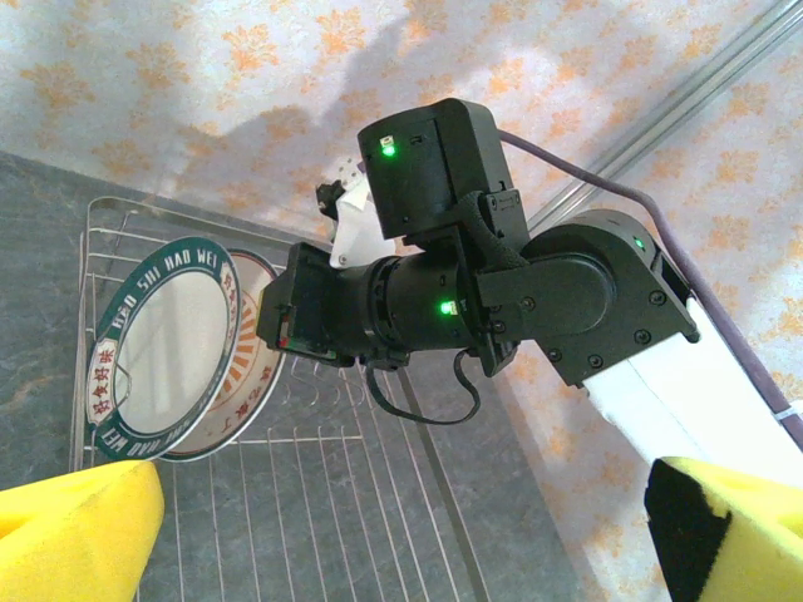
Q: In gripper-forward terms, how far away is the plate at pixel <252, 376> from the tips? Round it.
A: 9 inches
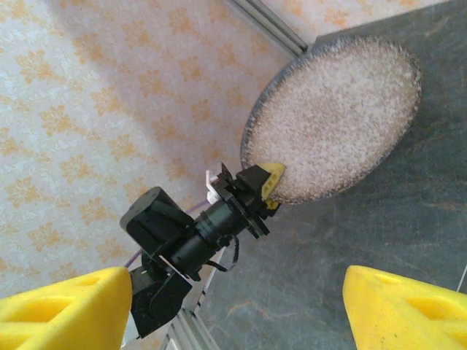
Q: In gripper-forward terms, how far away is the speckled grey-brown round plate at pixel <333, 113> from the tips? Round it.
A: 13 inches
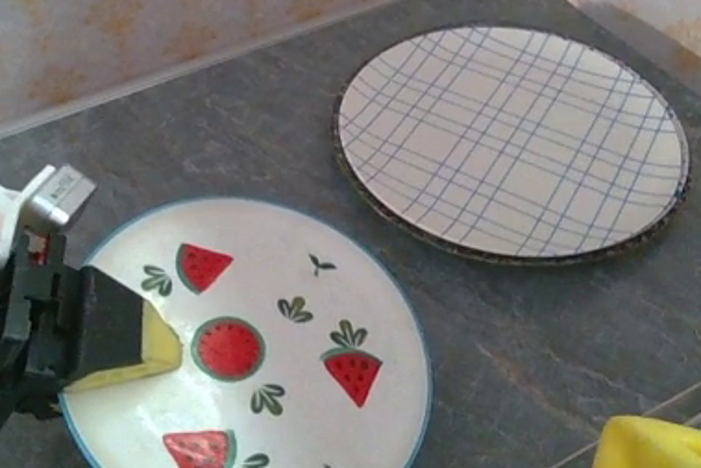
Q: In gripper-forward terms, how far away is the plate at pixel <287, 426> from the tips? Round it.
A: 8 inches
